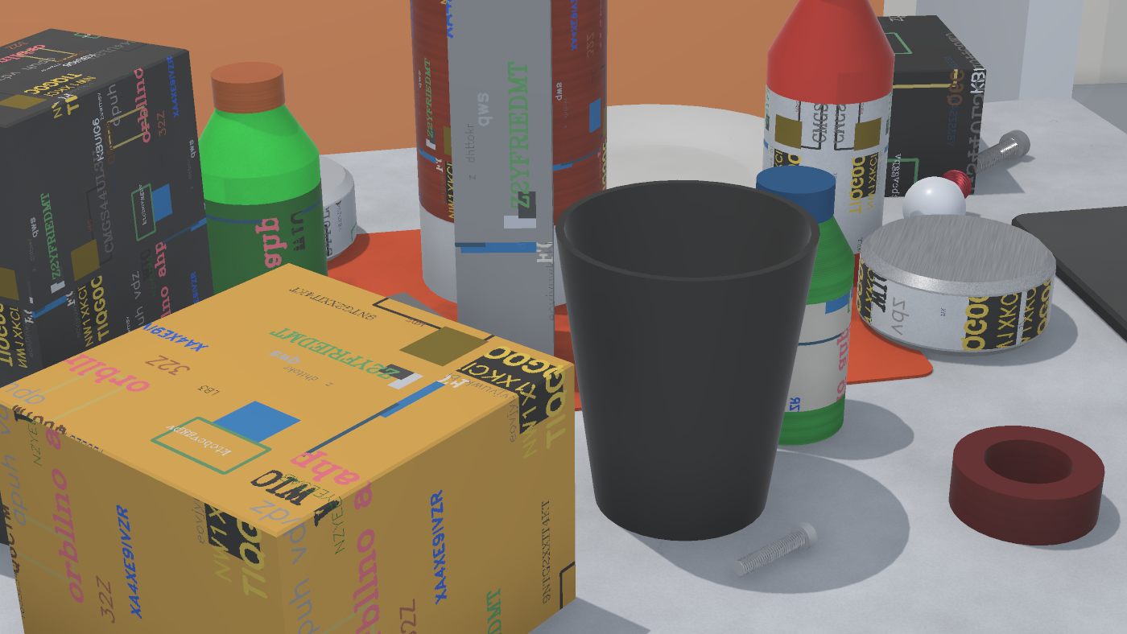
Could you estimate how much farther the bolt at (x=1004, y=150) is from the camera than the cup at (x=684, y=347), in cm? 38.0 centimetres
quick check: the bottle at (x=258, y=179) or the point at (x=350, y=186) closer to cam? The bottle at (x=258, y=179)
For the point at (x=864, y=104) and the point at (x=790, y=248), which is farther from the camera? The point at (x=864, y=104)
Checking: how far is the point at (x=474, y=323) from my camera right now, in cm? 72.9 centimetres
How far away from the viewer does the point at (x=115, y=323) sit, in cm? 60.6 centimetres
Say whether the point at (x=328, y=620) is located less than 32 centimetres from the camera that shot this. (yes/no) No
